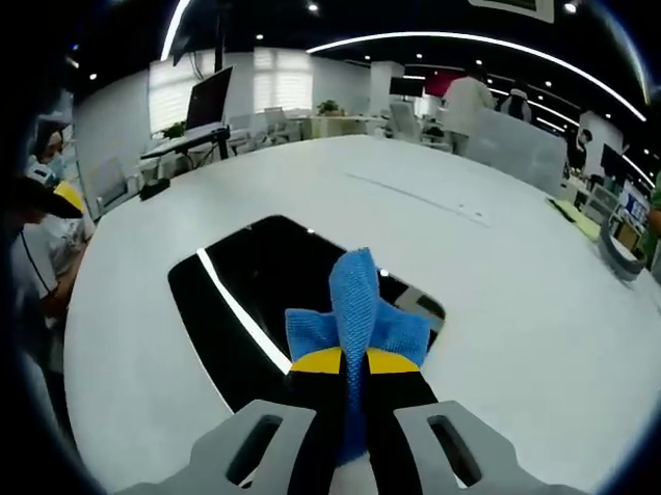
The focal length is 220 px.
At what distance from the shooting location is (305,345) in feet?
0.400

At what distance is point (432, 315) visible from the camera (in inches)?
5.69

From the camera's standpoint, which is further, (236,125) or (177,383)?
(236,125)

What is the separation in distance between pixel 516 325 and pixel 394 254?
0.463 feet

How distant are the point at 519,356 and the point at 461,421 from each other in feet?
0.428

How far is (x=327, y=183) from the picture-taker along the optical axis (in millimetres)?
383

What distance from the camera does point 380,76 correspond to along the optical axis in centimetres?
450.9

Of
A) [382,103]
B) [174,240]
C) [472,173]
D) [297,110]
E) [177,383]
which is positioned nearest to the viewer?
[177,383]

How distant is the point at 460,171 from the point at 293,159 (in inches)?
18.44

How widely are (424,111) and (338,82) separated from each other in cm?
249.3

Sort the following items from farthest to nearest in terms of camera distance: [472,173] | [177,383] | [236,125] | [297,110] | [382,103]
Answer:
[382,103] → [297,110] → [236,125] → [472,173] → [177,383]

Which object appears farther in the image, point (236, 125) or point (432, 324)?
point (236, 125)

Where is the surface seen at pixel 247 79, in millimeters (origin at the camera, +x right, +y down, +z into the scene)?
(-1825, -3576, 3402)

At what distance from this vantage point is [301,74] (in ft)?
13.250

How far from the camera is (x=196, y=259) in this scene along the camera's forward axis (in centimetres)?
20.3

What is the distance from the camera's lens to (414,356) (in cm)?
10.9

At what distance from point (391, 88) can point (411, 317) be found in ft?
13.785

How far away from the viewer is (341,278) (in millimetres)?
131

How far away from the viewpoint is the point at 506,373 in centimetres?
10.0

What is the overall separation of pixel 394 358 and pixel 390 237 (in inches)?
6.72

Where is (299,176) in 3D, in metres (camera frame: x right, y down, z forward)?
(-0.062, -0.141, 0.419)

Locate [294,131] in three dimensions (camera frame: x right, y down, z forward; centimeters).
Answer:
(-73.4, -229.3, 385.8)

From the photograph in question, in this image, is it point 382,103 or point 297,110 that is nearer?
point 297,110
